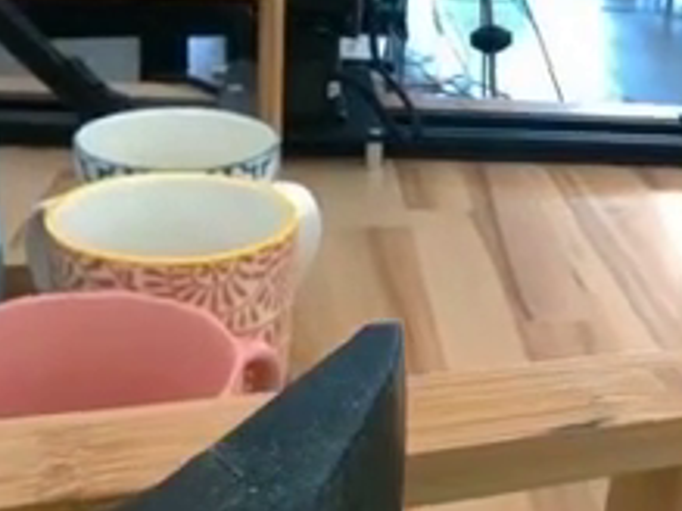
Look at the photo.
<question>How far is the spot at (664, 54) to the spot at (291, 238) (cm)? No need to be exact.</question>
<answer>~402 centimetres</answer>
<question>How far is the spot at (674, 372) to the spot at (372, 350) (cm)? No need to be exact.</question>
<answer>~9 centimetres</answer>
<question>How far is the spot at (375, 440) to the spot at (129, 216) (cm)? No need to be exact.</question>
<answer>~33 centimetres</answer>
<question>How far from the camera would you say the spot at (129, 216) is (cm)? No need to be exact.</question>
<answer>~40 centimetres</answer>
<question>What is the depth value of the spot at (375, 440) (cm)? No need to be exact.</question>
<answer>~9 centimetres</answer>
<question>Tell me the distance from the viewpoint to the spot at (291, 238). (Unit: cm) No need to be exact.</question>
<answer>~36 centimetres</answer>
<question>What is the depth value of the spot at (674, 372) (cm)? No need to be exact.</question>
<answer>~17 centimetres</answer>
